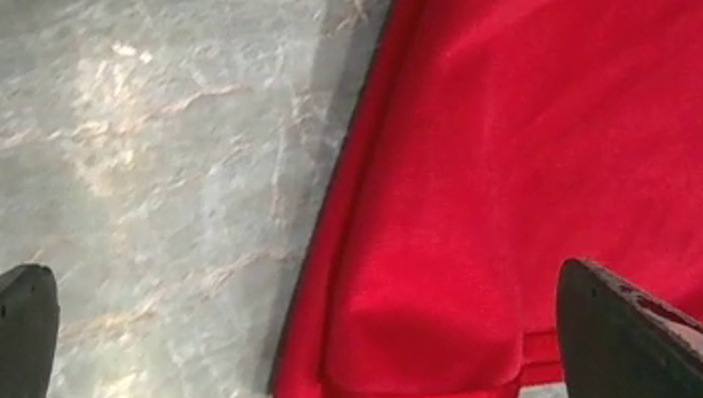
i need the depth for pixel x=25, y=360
Roughly 13.1 cm.

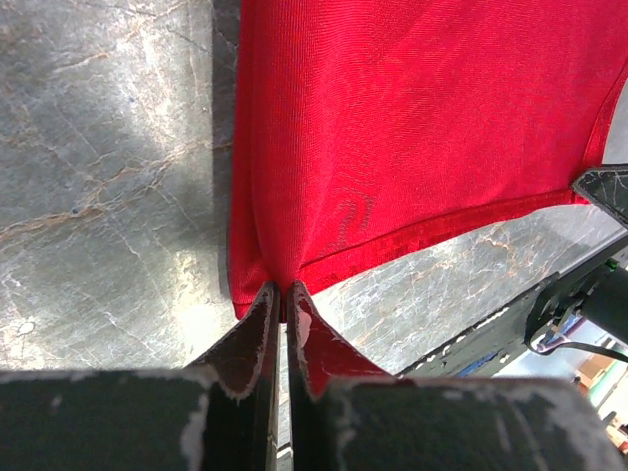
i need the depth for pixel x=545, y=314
Roughly 41.7 cm.

